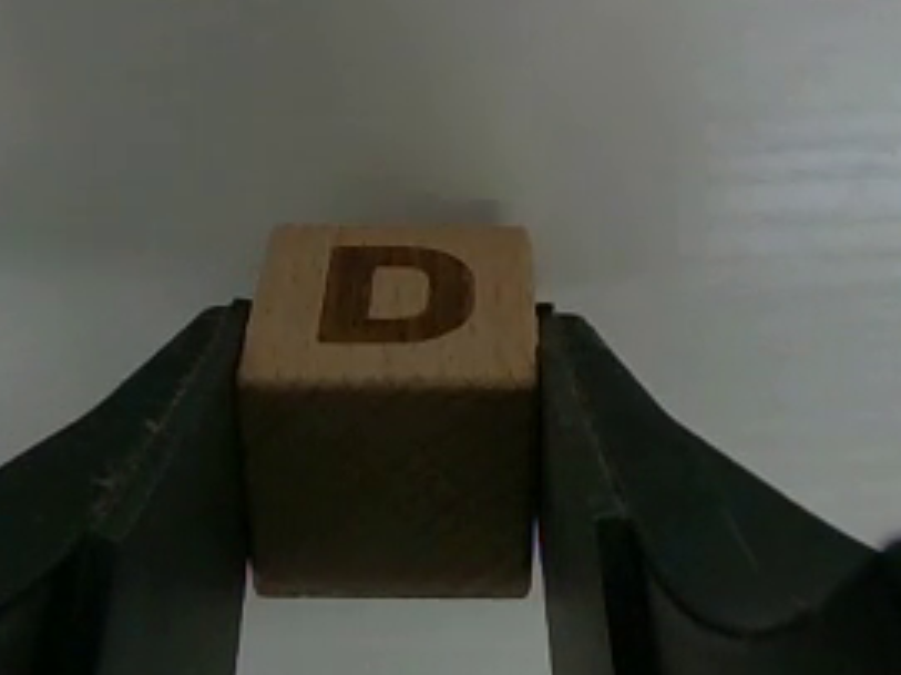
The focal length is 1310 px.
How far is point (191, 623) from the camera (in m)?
0.106
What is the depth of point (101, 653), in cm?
8.0
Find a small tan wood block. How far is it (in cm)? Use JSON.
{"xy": [390, 410], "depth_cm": 12.0}
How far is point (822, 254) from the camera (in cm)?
15.4
